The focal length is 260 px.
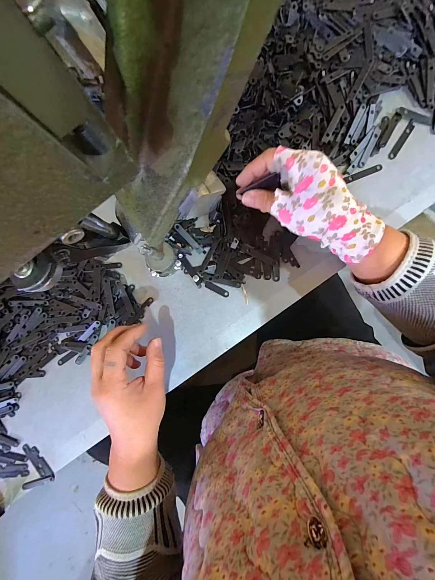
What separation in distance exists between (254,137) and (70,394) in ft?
1.396

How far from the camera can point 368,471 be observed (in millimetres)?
172

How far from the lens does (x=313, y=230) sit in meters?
0.254

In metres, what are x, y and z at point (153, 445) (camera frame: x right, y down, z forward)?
(-0.069, 0.168, 0.276)

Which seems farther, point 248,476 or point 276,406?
point 276,406

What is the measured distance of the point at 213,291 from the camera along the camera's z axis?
34.0 centimetres

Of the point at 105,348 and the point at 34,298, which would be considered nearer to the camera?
the point at 105,348

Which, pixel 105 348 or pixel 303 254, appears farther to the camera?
pixel 303 254

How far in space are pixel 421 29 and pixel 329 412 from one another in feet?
1.502

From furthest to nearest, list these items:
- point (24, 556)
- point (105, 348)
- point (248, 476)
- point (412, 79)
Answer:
point (24, 556)
point (412, 79)
point (105, 348)
point (248, 476)

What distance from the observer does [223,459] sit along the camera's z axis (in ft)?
0.901

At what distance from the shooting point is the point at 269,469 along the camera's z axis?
0.219 metres

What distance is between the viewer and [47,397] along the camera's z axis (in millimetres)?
360

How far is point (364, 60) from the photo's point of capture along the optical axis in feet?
1.022

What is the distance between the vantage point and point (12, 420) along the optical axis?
1.200ft

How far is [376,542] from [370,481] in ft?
0.097

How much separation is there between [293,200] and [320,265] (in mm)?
110

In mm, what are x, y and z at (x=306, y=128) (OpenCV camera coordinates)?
(112, -204, 323)

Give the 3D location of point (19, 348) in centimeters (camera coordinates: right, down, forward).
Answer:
(-27.9, 8.2, 36.0)

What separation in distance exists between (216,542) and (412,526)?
14.0cm

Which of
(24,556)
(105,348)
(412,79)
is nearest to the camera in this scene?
(105,348)

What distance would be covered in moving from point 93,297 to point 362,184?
379 mm

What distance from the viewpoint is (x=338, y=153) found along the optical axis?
1.068 ft
